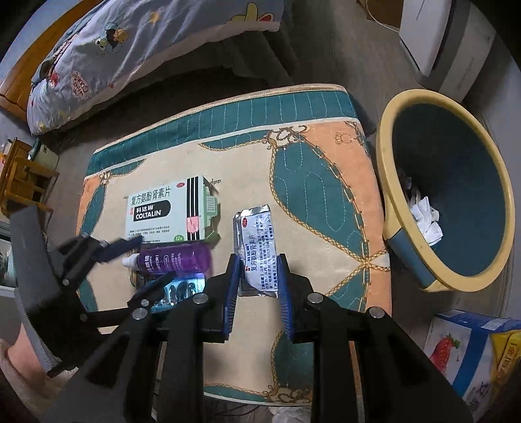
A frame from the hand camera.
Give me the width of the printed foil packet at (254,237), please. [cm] 2.4 cm
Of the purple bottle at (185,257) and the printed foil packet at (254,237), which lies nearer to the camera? the printed foil packet
